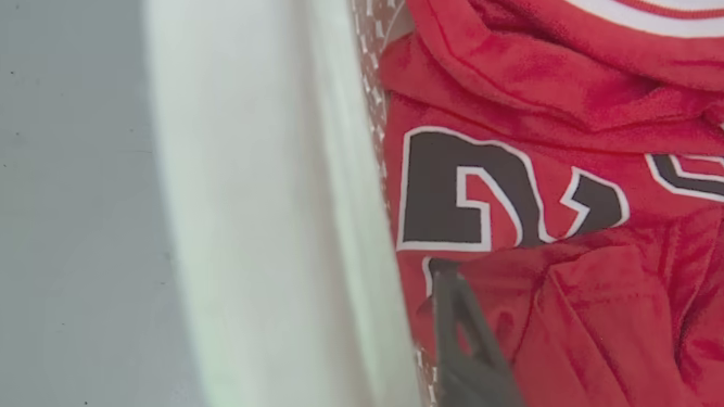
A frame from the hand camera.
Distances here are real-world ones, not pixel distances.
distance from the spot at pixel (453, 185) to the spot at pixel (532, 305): 5 centimeters
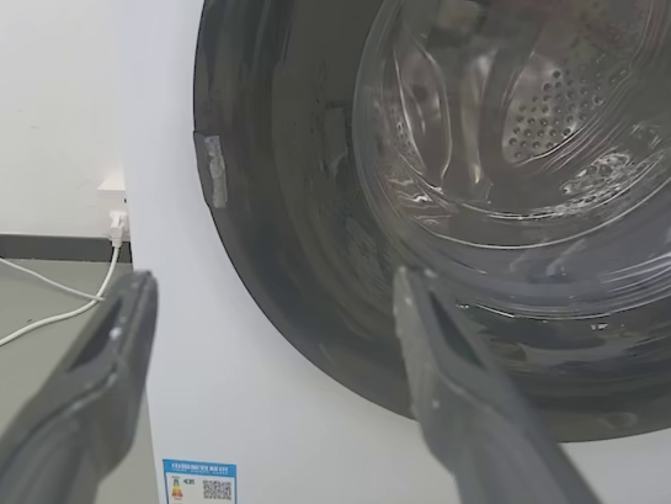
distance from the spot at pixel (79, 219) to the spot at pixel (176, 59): 85 centimeters
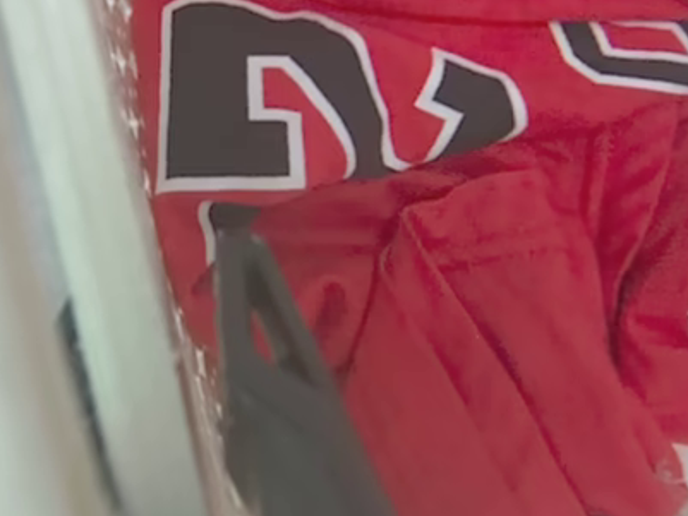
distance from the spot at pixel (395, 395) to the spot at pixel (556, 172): 6 centimeters
